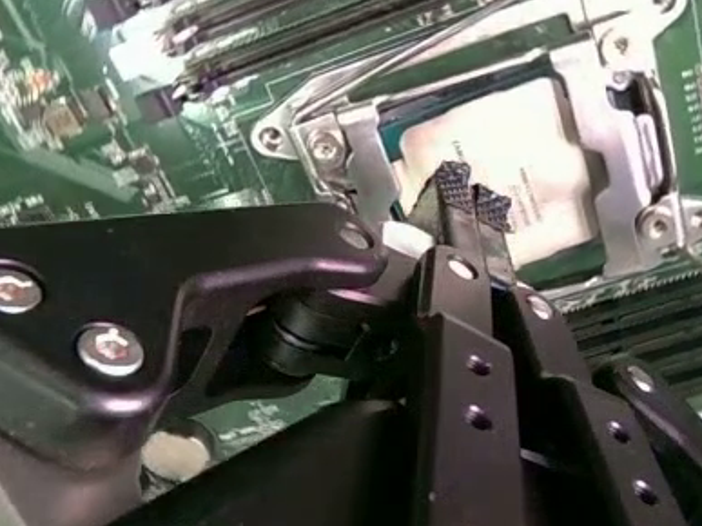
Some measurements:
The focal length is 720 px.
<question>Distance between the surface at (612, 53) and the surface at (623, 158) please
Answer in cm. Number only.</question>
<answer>2.3</answer>
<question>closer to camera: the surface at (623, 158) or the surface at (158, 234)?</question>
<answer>surface at (158, 234)</answer>
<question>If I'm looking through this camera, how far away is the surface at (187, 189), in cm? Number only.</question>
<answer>18.2</answer>
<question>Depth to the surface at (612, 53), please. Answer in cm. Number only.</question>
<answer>15.5</answer>
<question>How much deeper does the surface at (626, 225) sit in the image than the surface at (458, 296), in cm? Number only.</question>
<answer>5.4</answer>
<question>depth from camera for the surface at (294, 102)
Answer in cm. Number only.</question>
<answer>16.8</answer>
